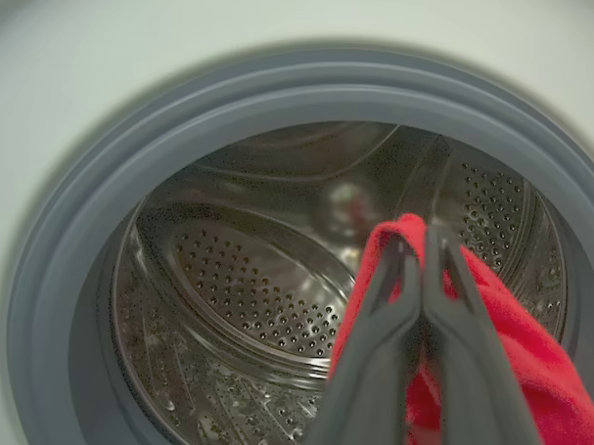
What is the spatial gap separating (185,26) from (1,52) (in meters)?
0.070

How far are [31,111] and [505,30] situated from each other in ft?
0.617

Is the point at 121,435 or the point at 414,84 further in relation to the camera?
the point at 121,435

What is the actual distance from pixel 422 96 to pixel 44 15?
0.144 meters

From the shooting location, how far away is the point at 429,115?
0.605ft

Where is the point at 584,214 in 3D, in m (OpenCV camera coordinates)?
(0.128, -0.001, 0.192)

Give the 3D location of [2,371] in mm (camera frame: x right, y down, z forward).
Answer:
(-130, 66, 259)

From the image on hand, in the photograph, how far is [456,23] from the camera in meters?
0.170

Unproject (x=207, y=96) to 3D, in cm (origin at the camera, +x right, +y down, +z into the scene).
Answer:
(-3.4, -4.9, 19.4)

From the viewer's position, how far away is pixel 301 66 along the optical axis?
0.604ft

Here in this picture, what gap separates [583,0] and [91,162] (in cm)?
20.7

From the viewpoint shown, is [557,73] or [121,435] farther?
[121,435]

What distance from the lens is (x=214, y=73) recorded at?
19.3 cm

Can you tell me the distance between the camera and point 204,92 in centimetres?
19.4

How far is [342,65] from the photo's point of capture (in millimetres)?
182

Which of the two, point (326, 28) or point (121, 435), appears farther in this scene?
point (121, 435)

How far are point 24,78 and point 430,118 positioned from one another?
6.16 inches

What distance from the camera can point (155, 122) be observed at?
20.2 centimetres

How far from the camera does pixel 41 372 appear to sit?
0.829 feet

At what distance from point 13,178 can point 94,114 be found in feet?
0.147

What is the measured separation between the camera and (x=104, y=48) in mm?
194
